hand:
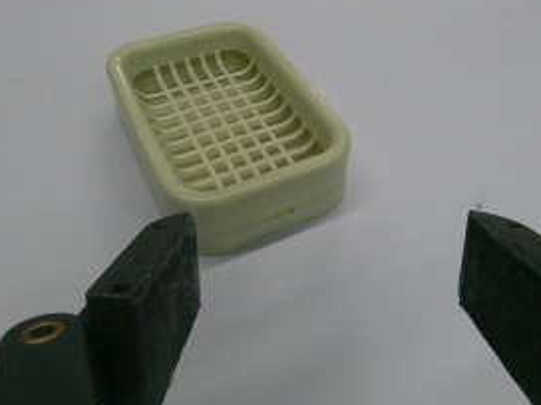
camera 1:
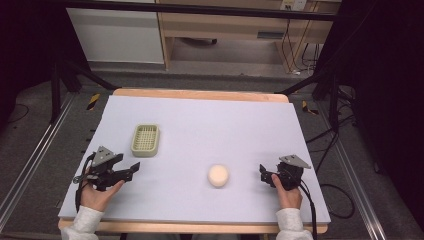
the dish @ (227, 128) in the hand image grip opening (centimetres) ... 8.4
